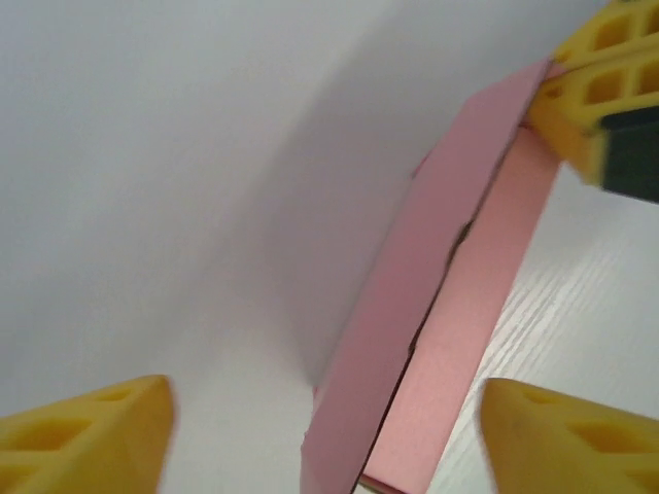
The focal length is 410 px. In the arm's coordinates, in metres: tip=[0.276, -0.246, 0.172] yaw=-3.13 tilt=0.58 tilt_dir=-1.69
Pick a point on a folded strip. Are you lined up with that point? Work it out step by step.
Folded strip: pixel (484, 309)
Going straight down, the gripper lands at: (312, 332)
Offset right in the image ≈ 0.059 m
Offset up in the image ≈ 0.017 m
Image right, in the arm's axes = (cos(yaw), sin(yaw)) = (cos(-3.13), sin(-3.13)) = (-1.000, -0.012)
Image up, in the arm's axes = (-sin(yaw), cos(yaw)) = (0.012, -1.000)
Move = offset right × image right + offset up × image up = 0.059 × (-1.000, -0.012) + 0.017 × (0.012, -1.000) = (-0.059, -0.018) m
New position = tip + move = (0.276, -0.246) + (-0.059, -0.018) = (0.217, -0.264) m
Length of the move = √((-0.059)² + (-0.018)²) = 0.062 m
Lined up (within 0.02 m)? 0.062 ≥ 0.02, so no
